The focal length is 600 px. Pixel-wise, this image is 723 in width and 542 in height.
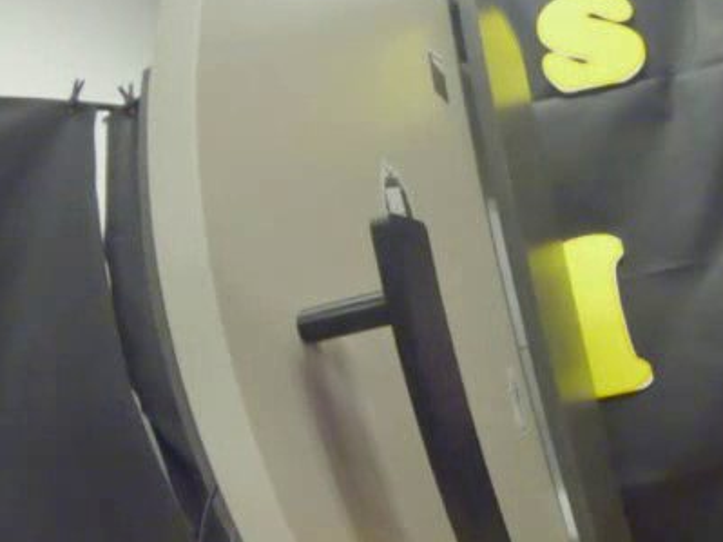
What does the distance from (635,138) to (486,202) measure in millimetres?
606

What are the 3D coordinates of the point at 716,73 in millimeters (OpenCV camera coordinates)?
(589, -437, 857)

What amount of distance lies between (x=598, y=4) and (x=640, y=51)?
0.159 m

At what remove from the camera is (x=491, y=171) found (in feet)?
1.530

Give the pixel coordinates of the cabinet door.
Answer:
(299,283)

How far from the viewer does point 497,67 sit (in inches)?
21.24

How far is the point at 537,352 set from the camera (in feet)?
1.454

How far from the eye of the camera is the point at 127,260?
4.280ft

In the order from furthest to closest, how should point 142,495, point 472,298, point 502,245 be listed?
point 142,495 → point 502,245 → point 472,298

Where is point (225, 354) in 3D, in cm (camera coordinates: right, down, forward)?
(-3.0, 1.8, 12.2)

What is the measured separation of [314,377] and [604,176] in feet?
2.970

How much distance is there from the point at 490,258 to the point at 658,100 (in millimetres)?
710

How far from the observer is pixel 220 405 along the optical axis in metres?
0.123

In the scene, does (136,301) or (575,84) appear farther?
(136,301)

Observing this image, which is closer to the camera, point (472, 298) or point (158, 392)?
point (472, 298)

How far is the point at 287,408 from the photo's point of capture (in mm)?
135

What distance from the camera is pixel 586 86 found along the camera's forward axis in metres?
0.967

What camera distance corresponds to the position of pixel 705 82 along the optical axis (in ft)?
2.843
